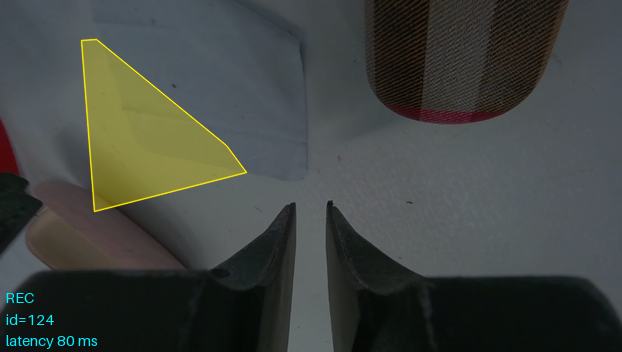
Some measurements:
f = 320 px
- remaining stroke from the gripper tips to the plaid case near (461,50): 13 mm.
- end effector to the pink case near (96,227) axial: 34 mm.
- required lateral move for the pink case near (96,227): Left.
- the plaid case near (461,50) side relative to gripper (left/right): Right.
